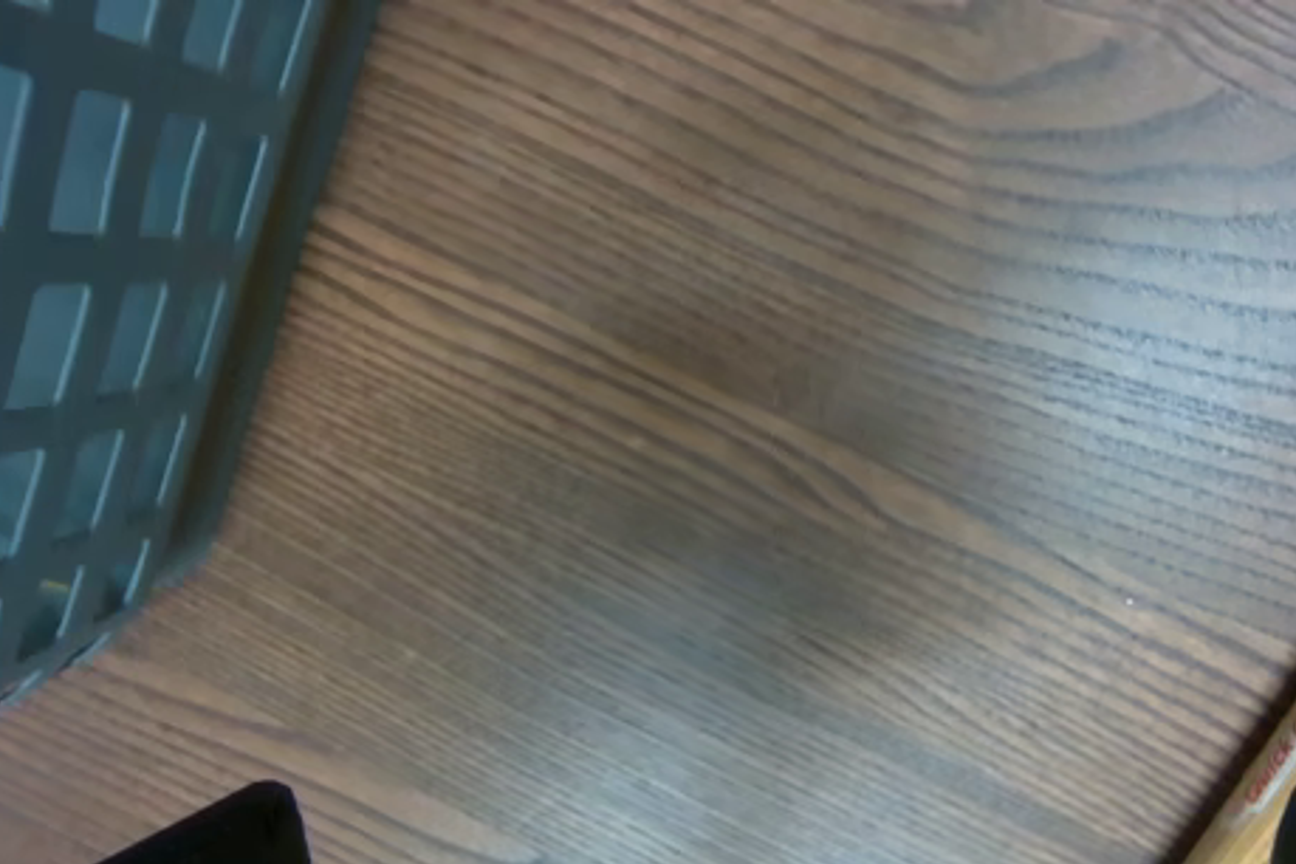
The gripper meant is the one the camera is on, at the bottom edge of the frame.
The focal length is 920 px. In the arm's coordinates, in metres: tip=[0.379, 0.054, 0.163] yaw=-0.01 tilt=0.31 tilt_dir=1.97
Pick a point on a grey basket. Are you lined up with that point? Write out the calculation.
Grey basket: at (103, 131)
Spot straight below the gripper: (848, 526)
Gap right in the image ≈ -0.132 m
Gap up in the image ≈ 0.089 m
Image right, in the arm's axes = (cos(yaw), sin(yaw)) = (cos(-0.01), sin(-0.01)) = (1.000, -0.010)
Image up, in the arm's axes = (-sin(yaw), cos(yaw)) = (0.010, 1.000)
Move = gap right · image right + gap up · image up = -0.132 · (1.000, -0.010) + 0.089 · (0.010, 1.000) = (-0.131, 0.090) m
Target = tip + move = (0.379, 0.054) + (-0.131, 0.090) = (0.248, 0.144) m
Length of the move = √((-0.131)² + 0.090²) = 0.159 m
Lined up (within 0.02 m)? 0.159 ≥ 0.02, so no
